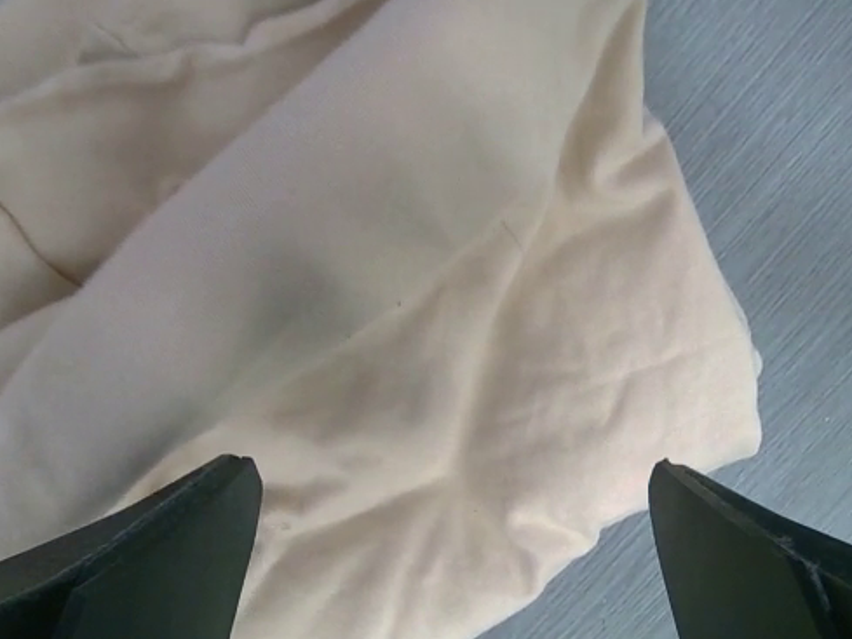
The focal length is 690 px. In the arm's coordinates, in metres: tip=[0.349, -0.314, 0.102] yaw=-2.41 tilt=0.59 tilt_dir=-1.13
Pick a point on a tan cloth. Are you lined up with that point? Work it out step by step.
Tan cloth: pixel (368, 218)
Going straight down, the gripper lands at: (420, 398)
Gap right in the image ≈ -0.016 m
Gap up in the image ≈ 0.053 m
Image right, in the arm's axes = (cos(yaw), sin(yaw)) = (cos(-2.41), sin(-2.41)) = (-0.744, -0.668)
Image up, in the arm's axes = (-sin(yaw), cos(yaw)) = (0.668, -0.744)
Move = gap right × image right + gap up × image up = -0.016 × (-0.744, -0.668) + 0.053 × (0.668, -0.744) = (0.047, -0.029) m
Goal = tip + move = (0.349, -0.314) + (0.047, -0.029) = (0.396, -0.343) m
Length of the move = √(0.047² + (-0.029)²) = 0.055 m
Lined up (within 0.02 m)? 0.055 ≥ 0.02, so no
